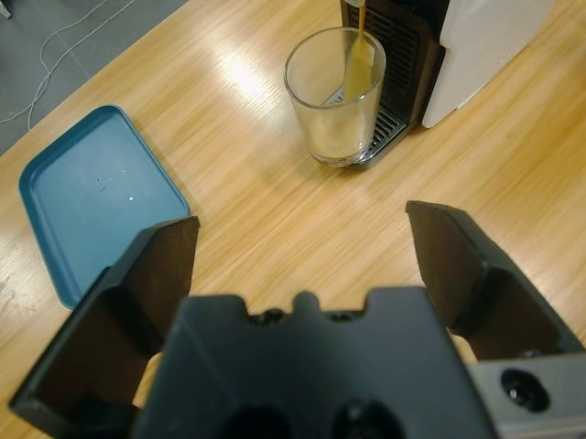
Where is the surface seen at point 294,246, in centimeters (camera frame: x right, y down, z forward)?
(-0.5, 0.9, 26.9)

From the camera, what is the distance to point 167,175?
0.310 m

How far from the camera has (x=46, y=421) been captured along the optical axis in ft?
0.168

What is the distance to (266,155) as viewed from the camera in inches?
12.01

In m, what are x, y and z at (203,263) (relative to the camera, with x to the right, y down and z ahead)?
(-0.099, 0.028, 0.281)

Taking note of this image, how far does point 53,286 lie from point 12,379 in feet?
0.363

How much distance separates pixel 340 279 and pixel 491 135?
0.206 meters

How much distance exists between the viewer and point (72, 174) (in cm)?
34.5

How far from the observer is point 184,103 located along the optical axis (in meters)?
0.347

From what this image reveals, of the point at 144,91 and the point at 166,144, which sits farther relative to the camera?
the point at 144,91

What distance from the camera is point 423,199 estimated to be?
0.260m

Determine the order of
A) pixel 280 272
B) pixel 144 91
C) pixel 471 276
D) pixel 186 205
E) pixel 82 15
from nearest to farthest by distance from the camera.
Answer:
pixel 471 276 < pixel 280 272 < pixel 186 205 < pixel 144 91 < pixel 82 15

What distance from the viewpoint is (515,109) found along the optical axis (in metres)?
0.270

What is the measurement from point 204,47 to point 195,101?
0.300 feet

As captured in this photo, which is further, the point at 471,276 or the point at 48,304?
the point at 48,304

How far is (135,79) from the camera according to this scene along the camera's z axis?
1.230ft

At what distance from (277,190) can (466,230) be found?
224 mm
